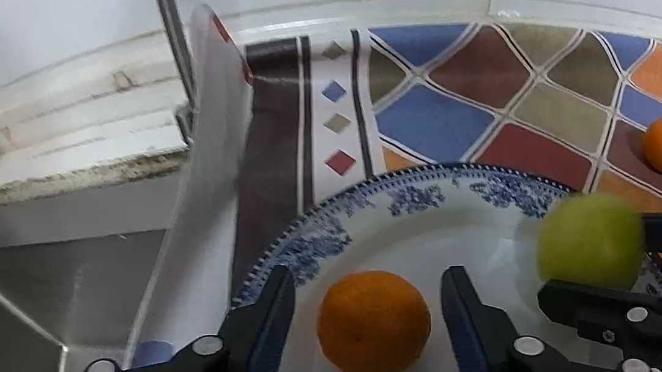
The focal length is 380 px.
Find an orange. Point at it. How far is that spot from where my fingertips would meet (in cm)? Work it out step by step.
Where the fingertips would meet: pixel (367, 277), depth ≈ 13.1 cm
Orange: pixel (374, 324), depth ≈ 9.6 cm
Ahead = object depth − fingertip depth = 9.6 − 13.1 = -3.5 cm
Right of the fingertips ≈ 0.2 cm
Down from the fingertips ≈ 0.4 cm
Distance = √(ahead² + right² + down²) = √((-3.5)² + 0.2² + 0.4²) = 3.5 cm
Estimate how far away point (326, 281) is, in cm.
16.0
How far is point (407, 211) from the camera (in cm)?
18.6
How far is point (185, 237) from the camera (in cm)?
14.9
